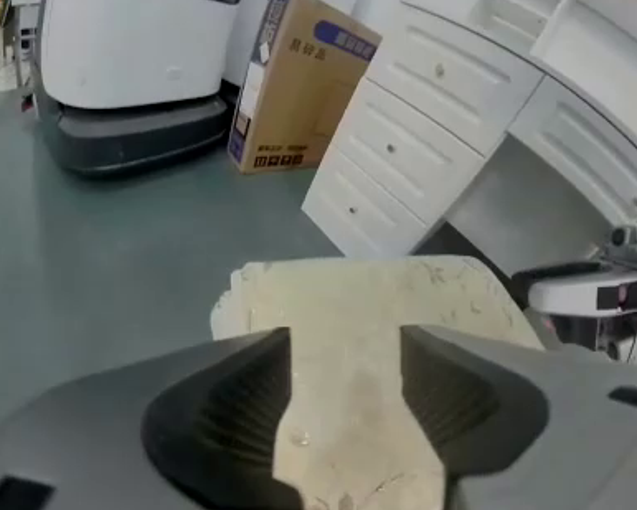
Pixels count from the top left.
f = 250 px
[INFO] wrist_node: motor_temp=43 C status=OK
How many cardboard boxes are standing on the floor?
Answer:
There is one cardboard box on the floor.
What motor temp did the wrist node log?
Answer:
The wrist node logged a motor temp of 43 C.
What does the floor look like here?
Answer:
Smooth, grey-green floor
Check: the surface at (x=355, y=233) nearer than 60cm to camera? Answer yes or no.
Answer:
No.
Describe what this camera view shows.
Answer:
A gripper's two black-padded fingers are over a pale, worn-looking surface, with a white desk with drawers, a cardboard box and a white and dark grey machine in the background.
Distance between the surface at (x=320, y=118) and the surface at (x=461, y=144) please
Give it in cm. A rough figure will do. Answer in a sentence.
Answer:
A straight line from the surface at (x=320, y=118) to the surface at (x=461, y=144) would be 66cm long.
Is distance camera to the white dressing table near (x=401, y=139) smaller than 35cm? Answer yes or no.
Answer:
No.
